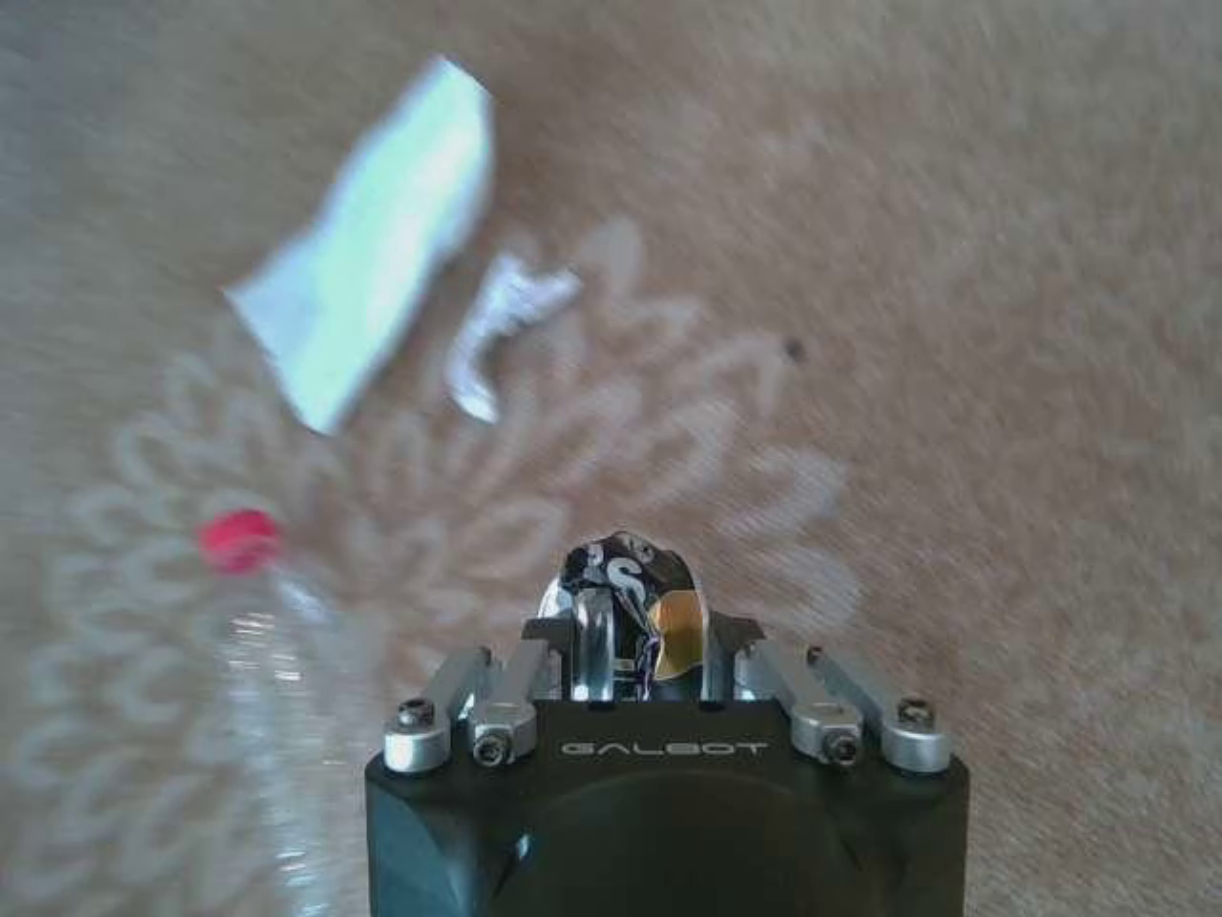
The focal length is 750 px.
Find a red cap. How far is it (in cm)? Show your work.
Pixel: (241, 539)
Edges: (231, 513), (250, 571)
Span in the image = √((250 − 231)² + (571 − 513)²) = 61 px
Real span ≈ 2.9 cm
Distance from the camera = focal length × real span ÷ span in the image = 750 × 2.9 ÷ 61 = 35.7 cm
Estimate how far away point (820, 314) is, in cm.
31.9
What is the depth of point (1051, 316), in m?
0.29
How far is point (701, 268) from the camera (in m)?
0.34
